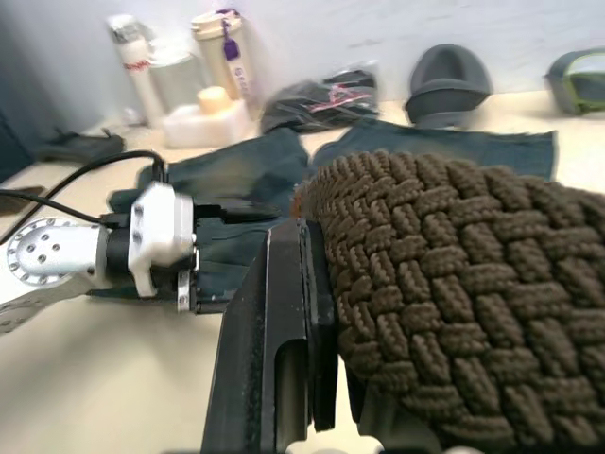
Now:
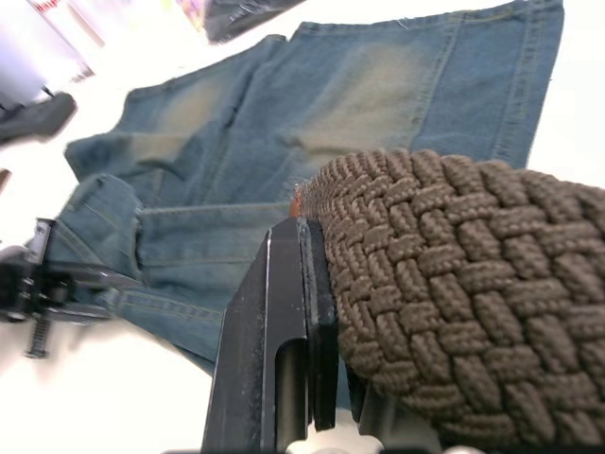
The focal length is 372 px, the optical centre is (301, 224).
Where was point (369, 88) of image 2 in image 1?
hidden
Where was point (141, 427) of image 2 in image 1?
out of view
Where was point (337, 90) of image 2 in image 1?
hidden
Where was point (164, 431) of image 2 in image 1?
out of view
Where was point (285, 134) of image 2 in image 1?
hidden
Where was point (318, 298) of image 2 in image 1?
on the gripper
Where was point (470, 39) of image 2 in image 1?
hidden
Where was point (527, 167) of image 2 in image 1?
hidden
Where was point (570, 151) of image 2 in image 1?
hidden
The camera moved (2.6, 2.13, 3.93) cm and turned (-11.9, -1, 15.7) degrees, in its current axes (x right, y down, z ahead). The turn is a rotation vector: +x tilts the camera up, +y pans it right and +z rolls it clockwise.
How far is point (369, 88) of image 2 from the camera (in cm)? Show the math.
In image 1: hidden, so can't triangulate
Estimated depth ≈ 35.4 cm
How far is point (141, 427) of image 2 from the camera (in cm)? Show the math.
In image 1: out of view, so can't triangulate
Estimated depth ≈ 25.3 cm
